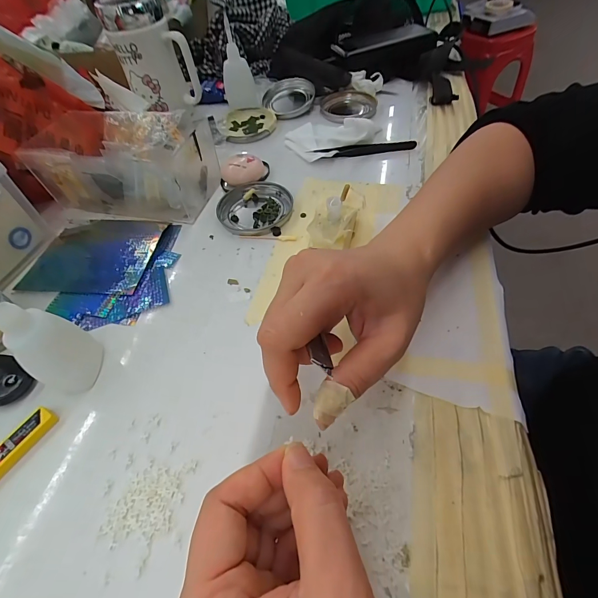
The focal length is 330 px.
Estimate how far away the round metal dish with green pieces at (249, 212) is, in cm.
35.3
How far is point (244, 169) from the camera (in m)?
0.369
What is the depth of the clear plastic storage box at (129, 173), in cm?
36.4
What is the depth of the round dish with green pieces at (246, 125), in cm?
46.3
